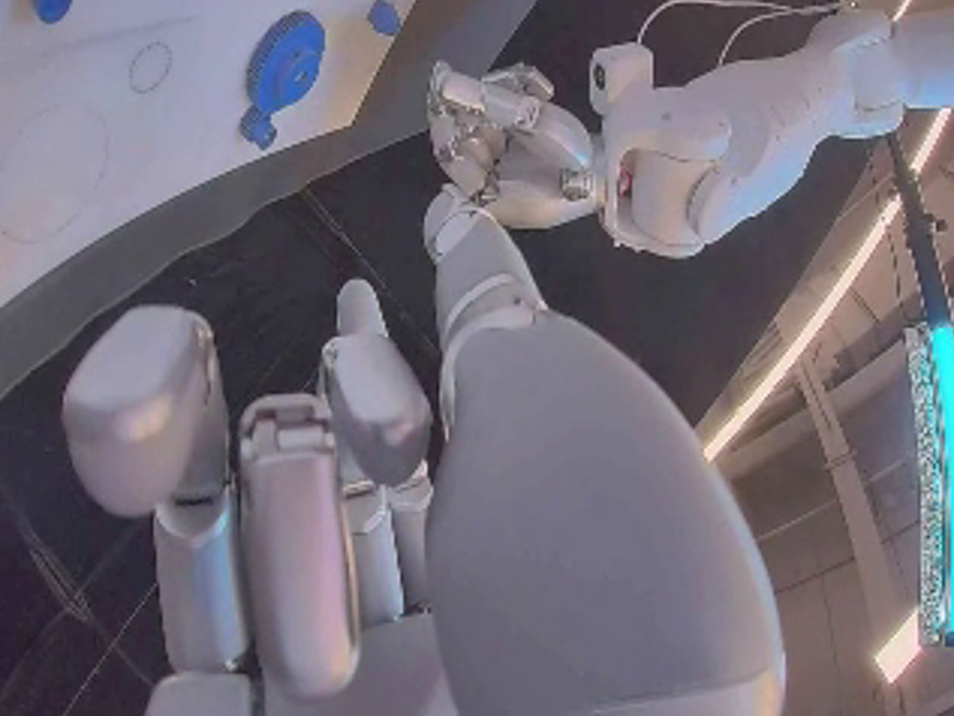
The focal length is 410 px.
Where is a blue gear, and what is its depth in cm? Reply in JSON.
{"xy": [284, 67], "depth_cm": 21.1}
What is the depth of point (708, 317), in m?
1.091
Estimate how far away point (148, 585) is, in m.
0.493
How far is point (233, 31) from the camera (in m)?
0.169
